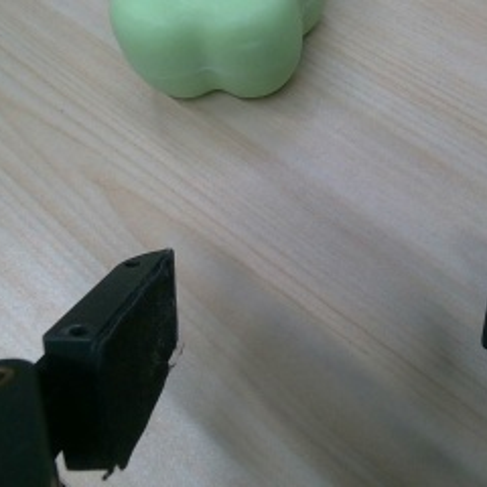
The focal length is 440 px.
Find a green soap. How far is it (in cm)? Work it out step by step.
Location: (203, 45)
Edge pixels: (122, 48), (301, 48)
Apparent span = 301 - 122 = 179 px
Actual span ≈ 4.9 cm
Distance from the camera = focal length × actual span / apparent span = 440 × 4.9 / 179 = 12.0 cm
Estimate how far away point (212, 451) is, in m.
0.116
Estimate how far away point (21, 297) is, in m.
0.131
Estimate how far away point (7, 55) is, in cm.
15.4
